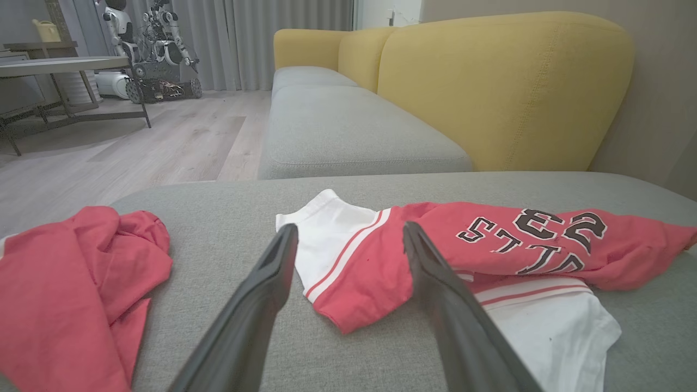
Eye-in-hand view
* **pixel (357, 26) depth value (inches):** 116.4
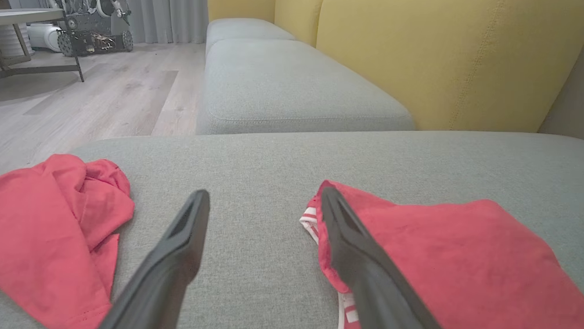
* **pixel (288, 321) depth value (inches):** 8.6
